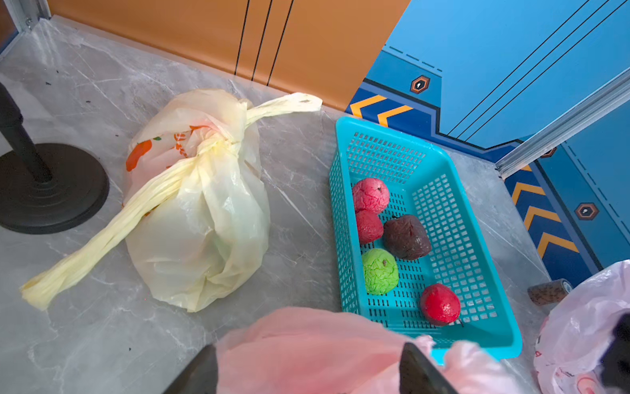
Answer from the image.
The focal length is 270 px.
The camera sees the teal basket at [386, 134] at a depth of 49 cm.
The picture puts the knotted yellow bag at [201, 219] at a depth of 27 cm.
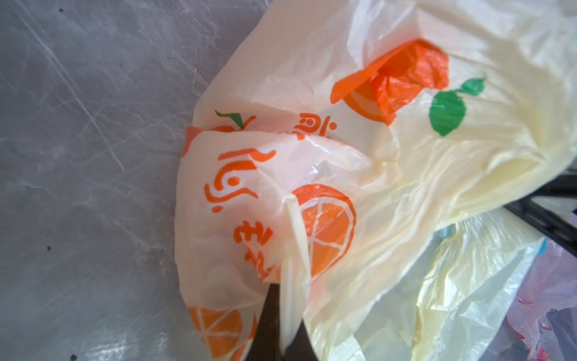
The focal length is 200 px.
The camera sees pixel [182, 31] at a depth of 19 cm.
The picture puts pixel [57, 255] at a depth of 14 cm.
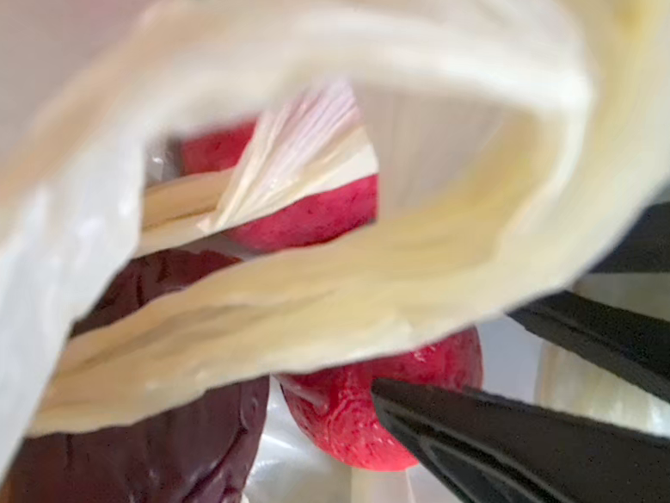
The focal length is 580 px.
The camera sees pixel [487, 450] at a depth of 12 cm.
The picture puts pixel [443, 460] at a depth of 13 cm.
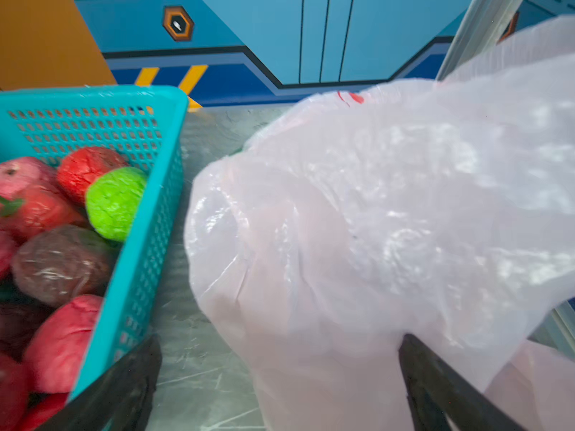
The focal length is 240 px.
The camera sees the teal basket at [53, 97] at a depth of 27 cm.
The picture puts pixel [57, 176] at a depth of 26 cm.
